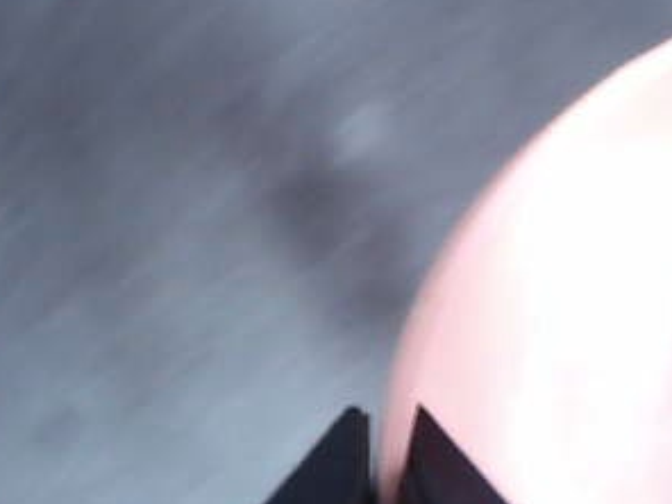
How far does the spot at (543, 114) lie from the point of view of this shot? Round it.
24 cm
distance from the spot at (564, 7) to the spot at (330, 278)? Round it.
9 cm
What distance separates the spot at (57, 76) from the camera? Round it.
22 cm
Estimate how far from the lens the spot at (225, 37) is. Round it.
22 cm
